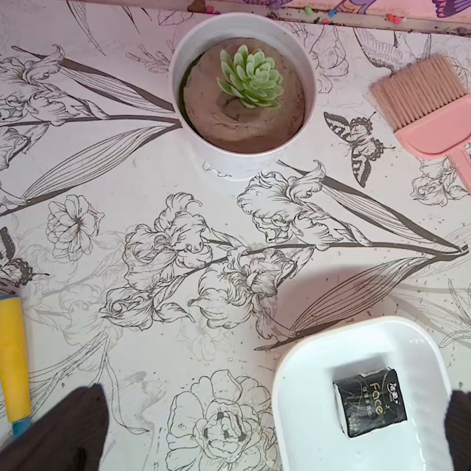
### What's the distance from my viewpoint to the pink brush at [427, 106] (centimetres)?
46.3 centimetres

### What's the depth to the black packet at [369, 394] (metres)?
0.359 metres

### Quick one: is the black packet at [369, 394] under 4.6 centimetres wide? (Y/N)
N

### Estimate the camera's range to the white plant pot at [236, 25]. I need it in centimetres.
33.6 centimetres

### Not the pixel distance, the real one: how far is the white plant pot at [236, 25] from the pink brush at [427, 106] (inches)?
10.3 inches

